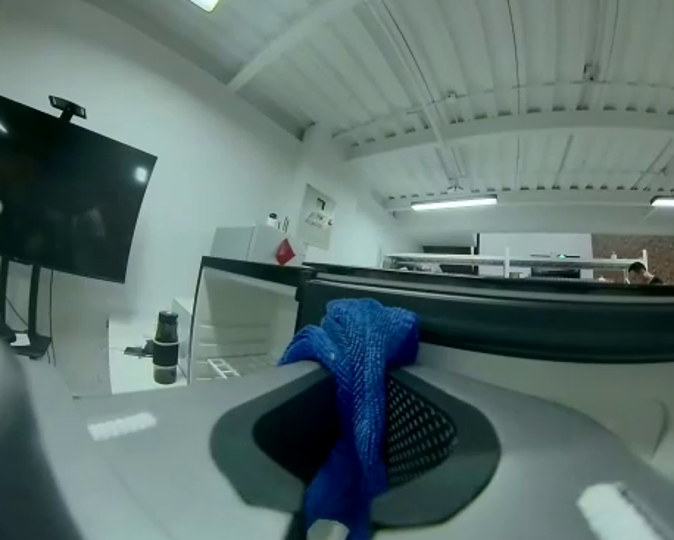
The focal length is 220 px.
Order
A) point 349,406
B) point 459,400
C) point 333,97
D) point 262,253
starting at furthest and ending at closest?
point 333,97, point 262,253, point 349,406, point 459,400

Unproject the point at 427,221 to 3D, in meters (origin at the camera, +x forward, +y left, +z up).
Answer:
(3.669, -1.600, 0.851)

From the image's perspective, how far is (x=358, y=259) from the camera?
3.23 meters

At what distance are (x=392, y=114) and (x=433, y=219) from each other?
2220 millimetres

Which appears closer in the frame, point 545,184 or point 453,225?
point 545,184

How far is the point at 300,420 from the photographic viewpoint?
0.253 feet

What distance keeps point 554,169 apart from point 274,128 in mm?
3293

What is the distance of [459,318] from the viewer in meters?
0.09

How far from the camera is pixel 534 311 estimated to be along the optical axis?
0.231ft

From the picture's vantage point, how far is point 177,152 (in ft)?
4.56

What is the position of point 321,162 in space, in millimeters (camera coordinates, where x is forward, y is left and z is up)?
(2286, 188, 1177)

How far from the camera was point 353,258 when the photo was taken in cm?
308.1

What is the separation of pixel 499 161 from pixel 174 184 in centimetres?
326.5

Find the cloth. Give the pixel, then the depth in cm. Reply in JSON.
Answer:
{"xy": [350, 377], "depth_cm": 9.1}

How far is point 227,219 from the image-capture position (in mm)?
1769

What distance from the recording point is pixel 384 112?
1847 mm

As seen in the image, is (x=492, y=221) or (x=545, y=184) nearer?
(x=545, y=184)

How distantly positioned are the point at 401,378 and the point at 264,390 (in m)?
0.05
